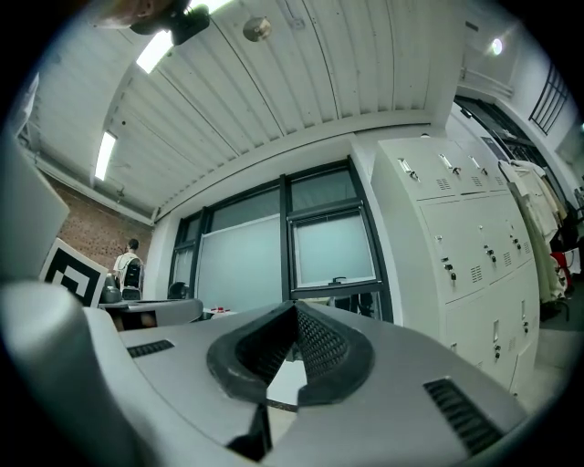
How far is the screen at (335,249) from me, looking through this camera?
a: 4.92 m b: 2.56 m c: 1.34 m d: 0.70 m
c
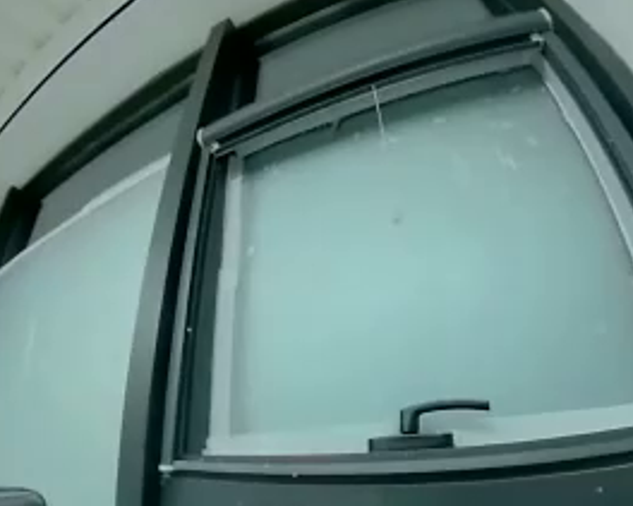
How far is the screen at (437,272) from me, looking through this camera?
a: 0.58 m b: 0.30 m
a
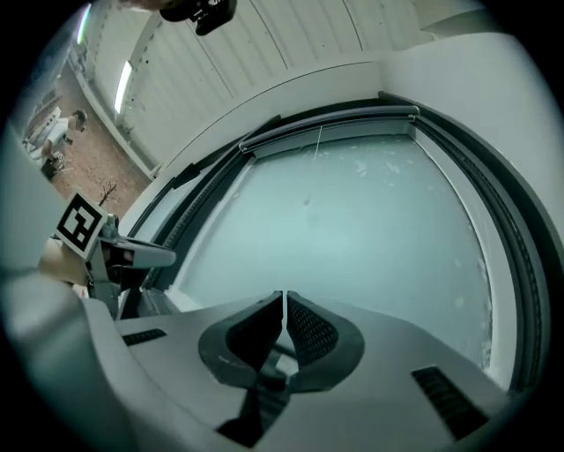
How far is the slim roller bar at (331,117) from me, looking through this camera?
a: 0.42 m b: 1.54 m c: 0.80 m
a
